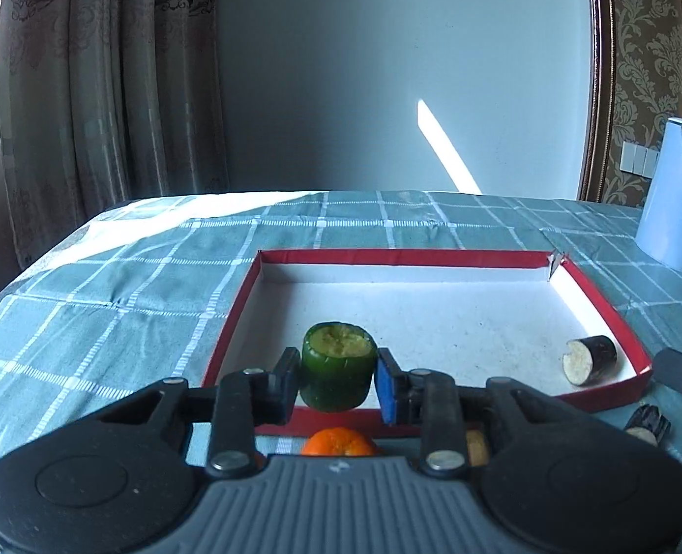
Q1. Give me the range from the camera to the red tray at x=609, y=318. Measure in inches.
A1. 9.9

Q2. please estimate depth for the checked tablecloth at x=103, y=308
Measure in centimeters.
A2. 30.1

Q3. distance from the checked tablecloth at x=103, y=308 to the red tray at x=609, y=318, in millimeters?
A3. 463

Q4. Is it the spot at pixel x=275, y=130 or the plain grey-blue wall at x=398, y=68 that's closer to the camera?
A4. plain grey-blue wall at x=398, y=68

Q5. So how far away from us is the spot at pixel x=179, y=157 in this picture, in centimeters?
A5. 104.7

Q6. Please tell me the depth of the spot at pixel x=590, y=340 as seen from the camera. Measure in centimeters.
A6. 21.8

